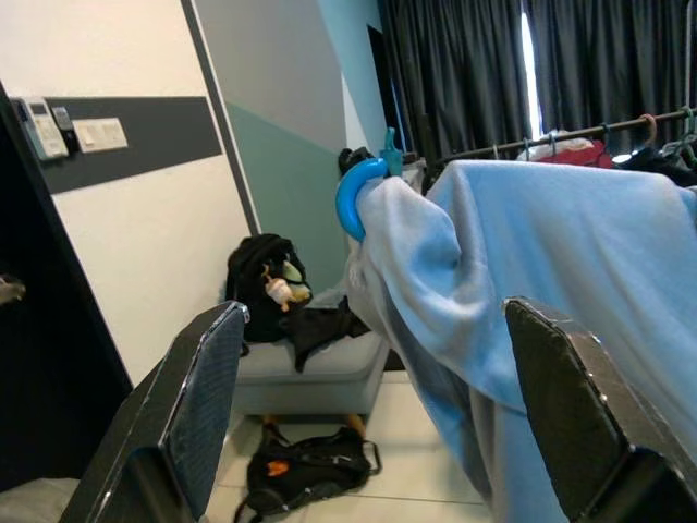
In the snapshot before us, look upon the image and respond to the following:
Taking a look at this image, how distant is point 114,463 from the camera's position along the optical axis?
0.06 meters

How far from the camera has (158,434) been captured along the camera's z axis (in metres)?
0.07

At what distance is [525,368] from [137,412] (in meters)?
0.08

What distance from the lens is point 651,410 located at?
74 mm

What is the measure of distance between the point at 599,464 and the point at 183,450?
6.7 cm

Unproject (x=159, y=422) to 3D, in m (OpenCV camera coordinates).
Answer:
(-0.030, 0.026, 0.070)

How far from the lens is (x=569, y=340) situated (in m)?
0.08

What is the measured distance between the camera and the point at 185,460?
2.85 inches

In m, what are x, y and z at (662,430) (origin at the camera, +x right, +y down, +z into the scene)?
(0.049, 0.027, 0.068)

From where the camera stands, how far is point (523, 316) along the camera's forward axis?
3.89 inches

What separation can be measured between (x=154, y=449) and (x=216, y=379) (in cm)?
2.1

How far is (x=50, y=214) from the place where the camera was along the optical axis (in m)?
1.02

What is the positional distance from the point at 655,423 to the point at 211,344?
0.260 feet

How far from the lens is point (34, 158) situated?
3.291 ft

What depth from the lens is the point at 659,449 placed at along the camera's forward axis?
6.3 cm

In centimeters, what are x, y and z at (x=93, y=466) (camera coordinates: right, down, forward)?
(-4.0, 3.2, 6.8)
